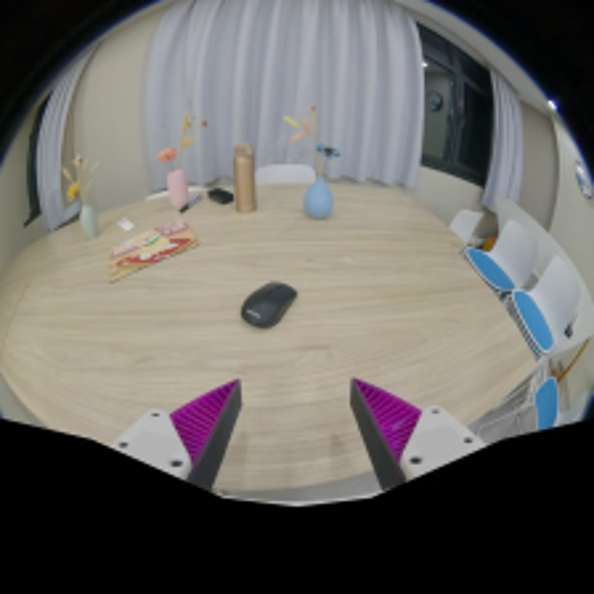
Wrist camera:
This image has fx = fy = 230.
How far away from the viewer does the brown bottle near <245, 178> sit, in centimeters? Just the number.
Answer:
59.9
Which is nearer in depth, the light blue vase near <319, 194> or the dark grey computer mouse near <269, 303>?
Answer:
dark grey computer mouse
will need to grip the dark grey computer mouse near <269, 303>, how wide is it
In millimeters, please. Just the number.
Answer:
60
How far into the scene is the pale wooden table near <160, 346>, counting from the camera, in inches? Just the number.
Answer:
12.3
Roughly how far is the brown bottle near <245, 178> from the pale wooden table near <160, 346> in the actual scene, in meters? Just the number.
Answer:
0.509
